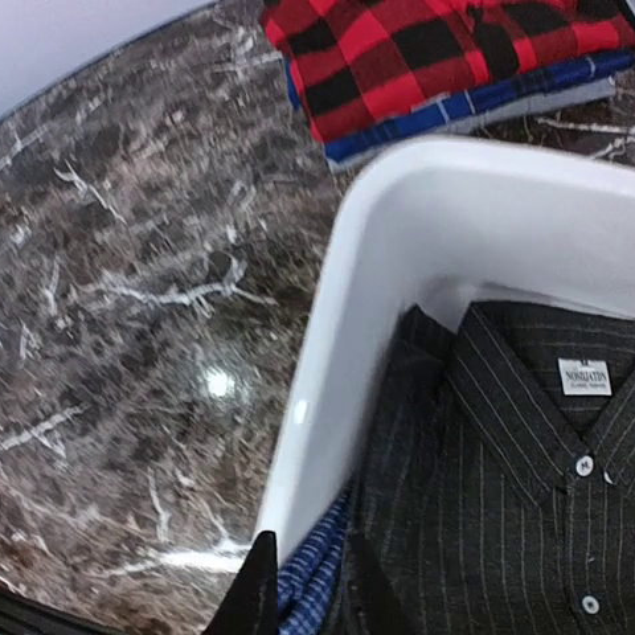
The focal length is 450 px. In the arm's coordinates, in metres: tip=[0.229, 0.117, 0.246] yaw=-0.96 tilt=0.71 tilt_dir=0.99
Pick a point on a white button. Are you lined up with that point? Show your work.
White button: at (586, 463)
Where the gripper would land if lowered straight down: (386, 477)
Offset right in the picture ≈ 0.109 m
Offset up in the picture ≈ -0.005 m (as if seen from straight overhead; perspective puts the point's pixel above the landing spot)
Picture right, in the arm's axes = (cos(yaw), sin(yaw)) = (cos(-0.96), sin(-0.96)) = (0.574, -0.819)
Picture up, in the arm's axes = (-sin(yaw), cos(yaw)) = (0.819, 0.574)
Move = offset right · picture right + offset up · picture up = 0.109 · (0.574, -0.819) + (-0.005) · (0.819, 0.574) = (0.058, -0.092) m
Target = tip + move = (0.229, 0.117) + (0.058, -0.092) = (0.287, 0.025) m
Length of the move = √(0.058² + (-0.092)²) = 0.109 m
Lined up (within 0.02 m)? 0.109 ≥ 0.02, so no
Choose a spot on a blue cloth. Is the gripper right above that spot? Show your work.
Blue cloth: at (594, 66)
Where the gripper would land if lowered straight down: (386, 477)
Offset right in the picture ≈ 0.170 m
Offset up in the picture ≈ 0.268 m
Picture right, in the arm's axes = (cos(yaw), sin(yaw)) = (cos(-0.96), sin(-0.96)) = (0.574, -0.819)
Picture up, in the arm's axes = (-sin(yaw), cos(yaw)) = (0.819, 0.574)
Move = offset right · picture right + offset up · picture up = 0.170 · (0.574, -0.819) + 0.268 · (0.819, 0.574) = (0.317, 0.015) m
Target = tip + move = (0.229, 0.117) + (0.317, 0.015) = (0.546, 0.132) m
Length of the move = √(0.317² + 0.015²) = 0.317 m
Lined up (within 0.02 m)? 0.317 ≥ 0.02, so no
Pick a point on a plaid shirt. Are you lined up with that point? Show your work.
Plaid shirt: at (371, 58)
Where the gripper would land if lowered straight down: (386, 477)
Offset right in the picture ≈ 0.001 m
Offset up in the picture ≈ 0.266 m
Picture right, in the arm's axes = (cos(yaw), sin(yaw)) = (cos(-0.96), sin(-0.96)) = (0.574, -0.819)
Picture up, in the arm's axes = (-sin(yaw), cos(yaw)) = (0.819, 0.574)
Move = offset right · picture right + offset up · picture up = 0.001 · (0.574, -0.819) + 0.266 · (0.819, 0.574) = (0.218, 0.152) m
Target = tip + move = (0.229, 0.117) + (0.218, 0.152) = (0.447, 0.269) m
Length of the move = √(0.218² + 0.152²) = 0.266 m
Lined up (within 0.02 m)? 0.266 ≥ 0.02, so no
